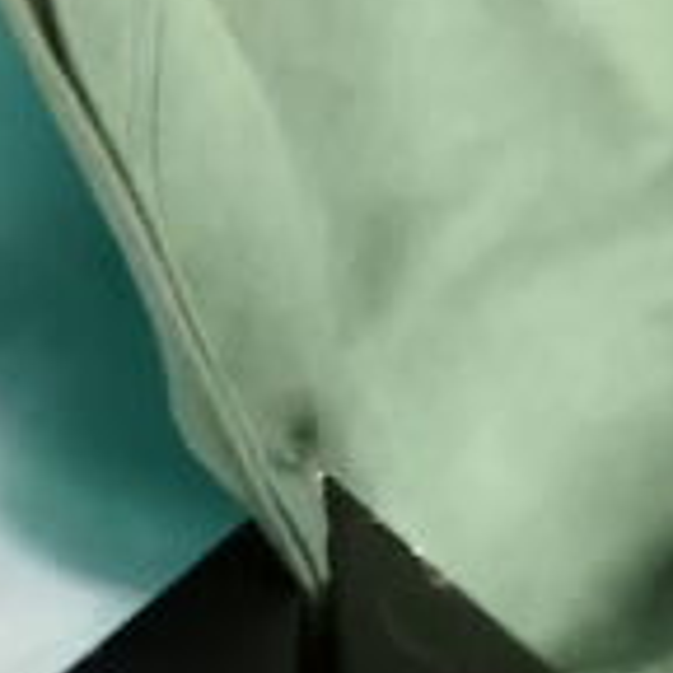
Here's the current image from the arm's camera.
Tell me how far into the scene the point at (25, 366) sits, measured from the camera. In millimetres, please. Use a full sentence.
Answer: Looking through the camera, the point at (25, 366) is about 193 millimetres away.
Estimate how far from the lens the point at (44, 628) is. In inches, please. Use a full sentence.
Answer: The z-distance from the camera to the point at (44, 628) is 8.4 inches.
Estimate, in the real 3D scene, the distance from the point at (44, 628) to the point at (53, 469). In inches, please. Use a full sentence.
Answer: The point at (44, 628) and the point at (53, 469) sit about 1.3 inches from each other.
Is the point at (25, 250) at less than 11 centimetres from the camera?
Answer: no
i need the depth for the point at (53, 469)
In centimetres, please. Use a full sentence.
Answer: From the viewpoint of this photo, the point at (53, 469) is 20.2 centimetres away.
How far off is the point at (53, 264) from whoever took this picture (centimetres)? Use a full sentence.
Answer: The point at (53, 264) lies at roughly 18.7 centimetres from the camera.
